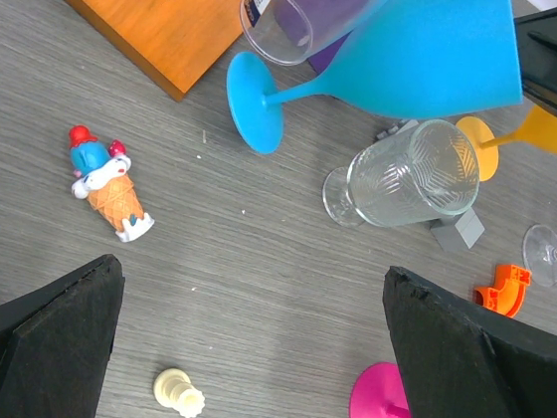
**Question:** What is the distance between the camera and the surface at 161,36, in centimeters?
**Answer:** 31.8 centimeters

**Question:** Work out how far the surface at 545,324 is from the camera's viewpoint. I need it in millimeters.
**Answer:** 500 millimeters

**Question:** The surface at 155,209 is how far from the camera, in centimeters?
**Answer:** 31.5 centimeters

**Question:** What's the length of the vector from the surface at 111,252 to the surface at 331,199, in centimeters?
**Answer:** 18.7 centimeters

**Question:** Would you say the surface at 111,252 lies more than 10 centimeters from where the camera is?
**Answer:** yes

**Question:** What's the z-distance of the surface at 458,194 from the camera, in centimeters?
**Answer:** 30.9 centimeters

